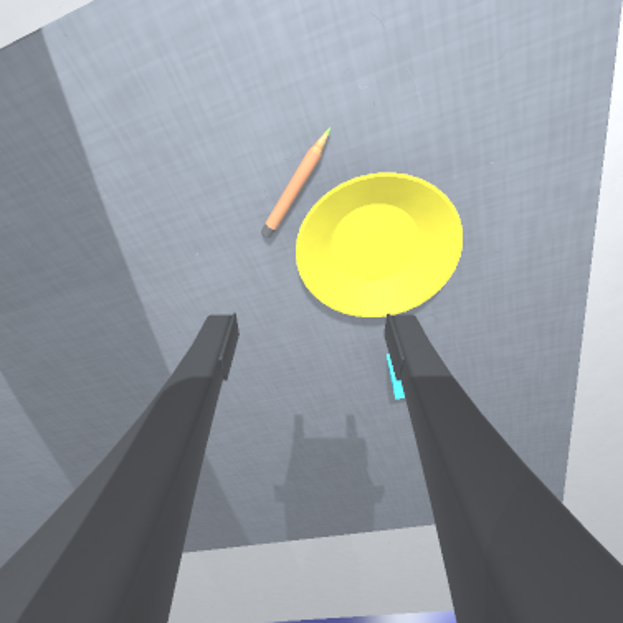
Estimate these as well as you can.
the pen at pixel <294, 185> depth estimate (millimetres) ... 244
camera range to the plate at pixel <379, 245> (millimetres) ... 287
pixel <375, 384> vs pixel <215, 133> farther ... pixel <375, 384>
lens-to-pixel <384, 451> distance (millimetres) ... 521
